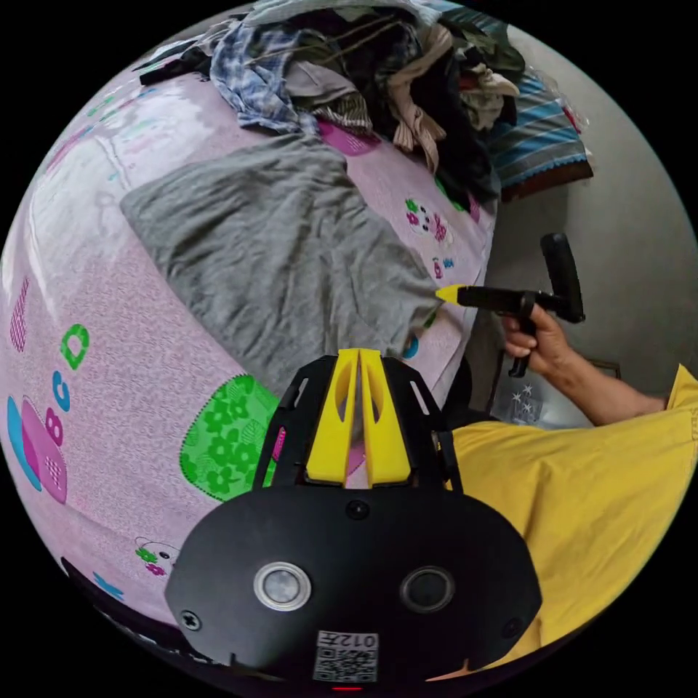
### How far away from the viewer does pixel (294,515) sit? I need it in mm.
Approx. 45 mm.

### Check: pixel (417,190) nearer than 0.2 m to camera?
No.

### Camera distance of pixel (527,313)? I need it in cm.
Approx. 20.7 cm.

